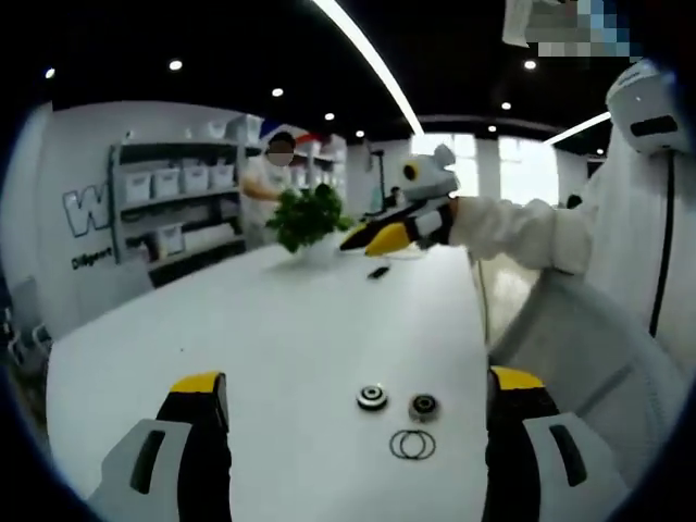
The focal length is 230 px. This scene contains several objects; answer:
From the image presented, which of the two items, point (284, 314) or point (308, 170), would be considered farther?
point (308, 170)

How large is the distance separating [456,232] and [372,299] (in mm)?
341

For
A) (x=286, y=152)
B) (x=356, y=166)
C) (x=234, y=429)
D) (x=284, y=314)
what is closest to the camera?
(x=234, y=429)

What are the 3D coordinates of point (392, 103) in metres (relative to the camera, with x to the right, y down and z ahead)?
(0.755, -3.195, 3.665)

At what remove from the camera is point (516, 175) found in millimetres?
3979

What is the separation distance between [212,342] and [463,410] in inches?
19.63

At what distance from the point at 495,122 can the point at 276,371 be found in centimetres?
544.8

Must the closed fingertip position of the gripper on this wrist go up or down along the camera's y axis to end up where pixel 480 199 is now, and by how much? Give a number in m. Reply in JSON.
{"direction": "up", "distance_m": 0.158}

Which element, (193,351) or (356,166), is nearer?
(193,351)

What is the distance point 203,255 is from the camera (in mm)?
2369

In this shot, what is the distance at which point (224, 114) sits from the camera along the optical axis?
2.266 meters

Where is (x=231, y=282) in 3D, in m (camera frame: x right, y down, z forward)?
(-0.468, 0.057, 0.799)

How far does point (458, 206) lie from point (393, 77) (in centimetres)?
292.9

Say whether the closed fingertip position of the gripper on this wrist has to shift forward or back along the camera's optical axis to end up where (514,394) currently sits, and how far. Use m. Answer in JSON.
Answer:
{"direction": "back", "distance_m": 0.050}

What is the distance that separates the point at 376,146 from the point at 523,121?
3484mm

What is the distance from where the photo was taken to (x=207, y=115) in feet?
6.713

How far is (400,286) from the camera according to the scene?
68.3 cm

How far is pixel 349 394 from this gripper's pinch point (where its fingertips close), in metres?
0.231

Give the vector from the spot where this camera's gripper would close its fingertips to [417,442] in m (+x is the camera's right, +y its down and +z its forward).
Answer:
(0.074, 0.154, 0.100)

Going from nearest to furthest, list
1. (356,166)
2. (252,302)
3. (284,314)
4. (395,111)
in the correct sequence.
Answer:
(284,314)
(252,302)
(395,111)
(356,166)

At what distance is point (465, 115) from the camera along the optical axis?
11.244ft

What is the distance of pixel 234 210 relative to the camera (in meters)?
2.679

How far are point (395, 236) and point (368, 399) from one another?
215 mm

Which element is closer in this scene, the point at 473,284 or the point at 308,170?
the point at 473,284

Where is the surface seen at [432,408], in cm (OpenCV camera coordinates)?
(10.1, 18.1, 24.6)

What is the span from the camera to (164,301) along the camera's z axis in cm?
62.4

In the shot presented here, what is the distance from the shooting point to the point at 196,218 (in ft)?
7.483
